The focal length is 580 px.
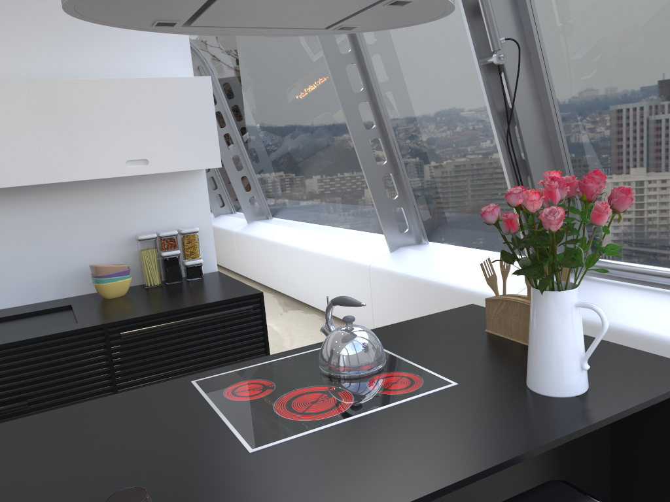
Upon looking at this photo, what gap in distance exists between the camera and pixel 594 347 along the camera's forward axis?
150 centimetres

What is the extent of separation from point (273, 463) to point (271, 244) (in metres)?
5.28

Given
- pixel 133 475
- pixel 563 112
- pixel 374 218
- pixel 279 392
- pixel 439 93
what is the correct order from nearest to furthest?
pixel 133 475 < pixel 279 392 < pixel 563 112 < pixel 439 93 < pixel 374 218

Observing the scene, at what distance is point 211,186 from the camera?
9.15 metres

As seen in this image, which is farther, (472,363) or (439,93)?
(439,93)

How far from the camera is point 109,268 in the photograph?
317 cm

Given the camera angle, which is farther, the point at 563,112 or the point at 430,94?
the point at 430,94

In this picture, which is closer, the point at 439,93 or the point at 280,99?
the point at 439,93

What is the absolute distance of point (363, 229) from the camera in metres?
5.68

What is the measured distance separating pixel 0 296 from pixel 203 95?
5.20 feet

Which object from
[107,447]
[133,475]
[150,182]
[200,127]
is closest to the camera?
[133,475]

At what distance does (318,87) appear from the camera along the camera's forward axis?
5190mm

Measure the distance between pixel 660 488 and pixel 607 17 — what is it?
2010 mm

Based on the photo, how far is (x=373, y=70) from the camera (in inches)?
172

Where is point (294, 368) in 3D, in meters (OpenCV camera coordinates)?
(-0.13, 0.39, 1.92)

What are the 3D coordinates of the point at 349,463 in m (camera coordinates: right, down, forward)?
(0.03, 0.48, 1.31)

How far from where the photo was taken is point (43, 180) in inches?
116

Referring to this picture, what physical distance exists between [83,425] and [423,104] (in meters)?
3.15

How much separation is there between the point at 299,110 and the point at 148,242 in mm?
2774

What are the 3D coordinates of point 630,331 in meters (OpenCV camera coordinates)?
(1.35, 0.37, 2.65)

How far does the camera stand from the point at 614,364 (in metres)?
1.73

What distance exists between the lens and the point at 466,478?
121cm

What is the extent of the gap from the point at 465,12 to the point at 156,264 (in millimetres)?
2206
